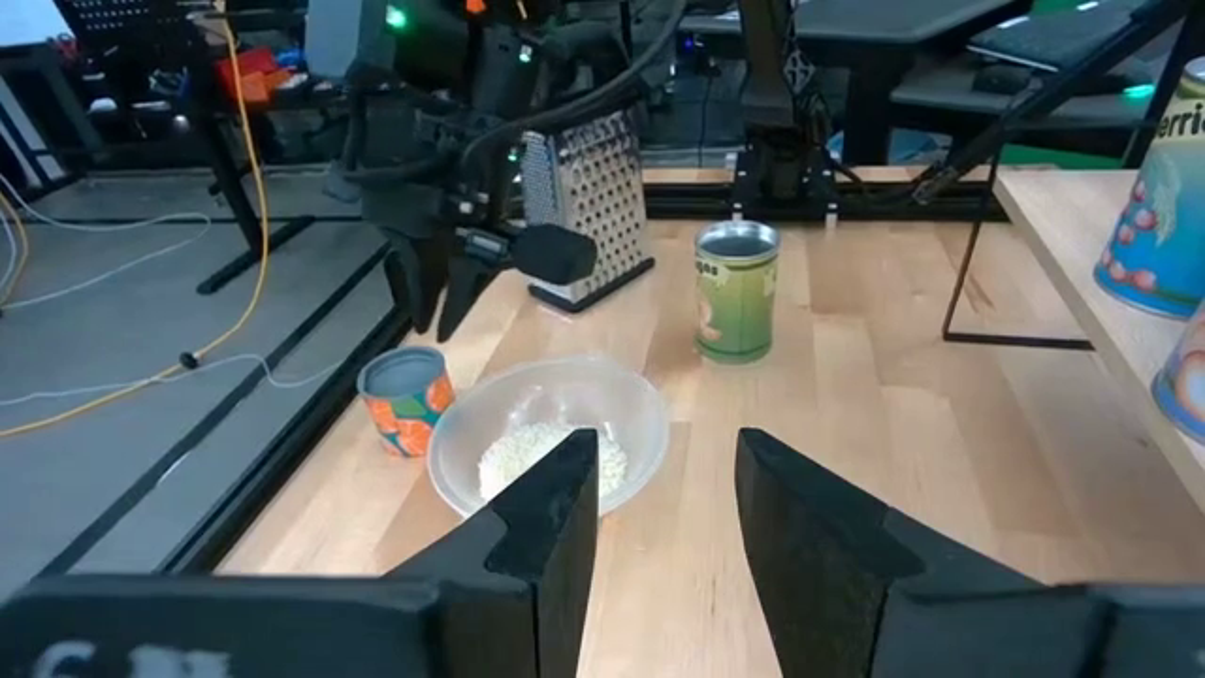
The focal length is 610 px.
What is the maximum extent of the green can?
11.7 centimetres.
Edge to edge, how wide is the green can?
6.0 centimetres.
